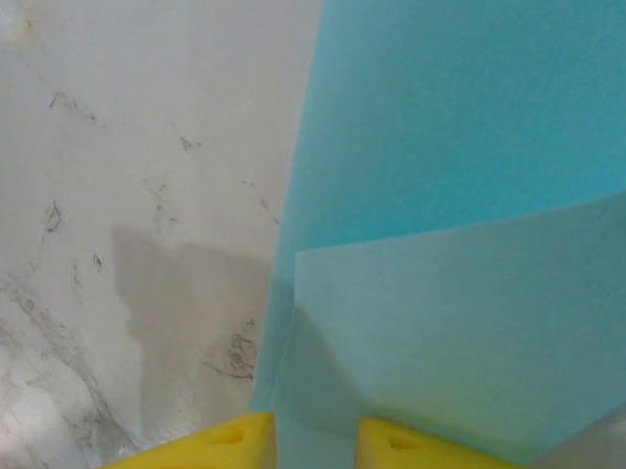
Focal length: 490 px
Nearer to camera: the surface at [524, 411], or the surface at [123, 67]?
surface at [524, 411]
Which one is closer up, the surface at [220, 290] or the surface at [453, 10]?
surface at [453, 10]
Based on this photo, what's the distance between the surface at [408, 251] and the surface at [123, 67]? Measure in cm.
8.5
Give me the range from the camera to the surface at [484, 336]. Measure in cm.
7.0
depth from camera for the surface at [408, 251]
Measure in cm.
7.5
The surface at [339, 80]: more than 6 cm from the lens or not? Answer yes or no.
yes
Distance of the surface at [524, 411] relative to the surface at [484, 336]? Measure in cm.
1.2
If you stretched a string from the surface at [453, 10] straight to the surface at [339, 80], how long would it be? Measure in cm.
2.1
